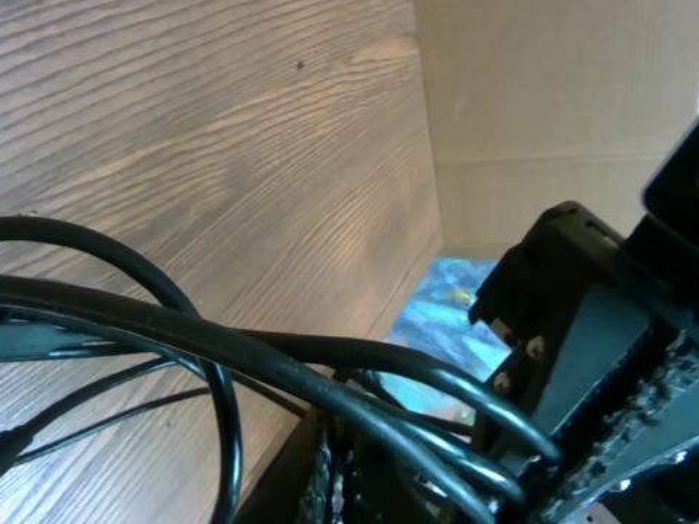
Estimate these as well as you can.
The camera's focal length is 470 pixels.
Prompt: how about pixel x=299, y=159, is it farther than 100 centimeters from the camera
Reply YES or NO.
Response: NO.

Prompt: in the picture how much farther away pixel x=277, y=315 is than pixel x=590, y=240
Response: The additional distance from the camera to pixel x=277, y=315, beyond pixel x=590, y=240, is 37.7 centimeters.

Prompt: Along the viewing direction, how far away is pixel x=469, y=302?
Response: Along the camera's viewing axis, pixel x=469, y=302 is 107.1 centimeters out.

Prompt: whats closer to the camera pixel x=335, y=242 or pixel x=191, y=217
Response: Looking at pixel x=335, y=242 and pixel x=191, y=217, what sits nearer the lens is pixel x=191, y=217.

